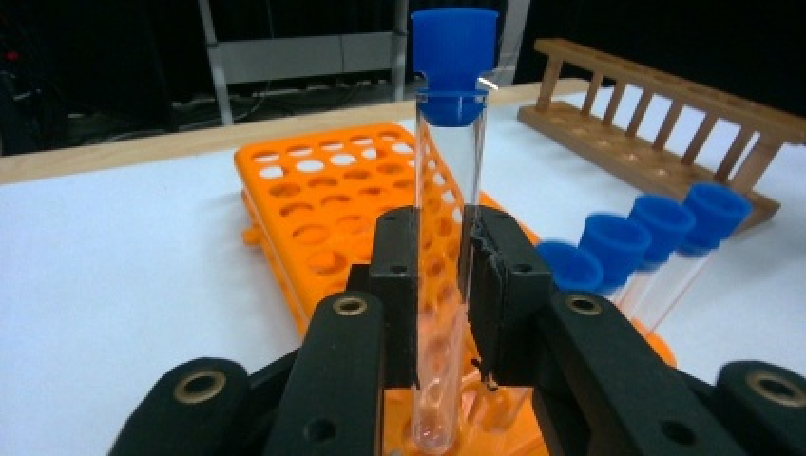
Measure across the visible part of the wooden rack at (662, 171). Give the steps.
Actual span ~ 21.6 cm
Edge pixels: (538, 96), (762, 170)
Span in the image = sqrt((762 - 538)**2 + (170 - 96)**2) = 236 px
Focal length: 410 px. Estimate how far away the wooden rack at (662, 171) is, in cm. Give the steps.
Depth = focal length * actual span / span in the image = 410 * 21.6 / 236 = 37.5 cm
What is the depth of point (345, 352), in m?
0.060
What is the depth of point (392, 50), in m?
1.805
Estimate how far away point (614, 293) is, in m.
0.113
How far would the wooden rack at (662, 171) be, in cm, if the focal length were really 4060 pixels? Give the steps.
Depth = focal length * actual span / span in the image = 4060 * 21.6 / 236 = 371.6 cm
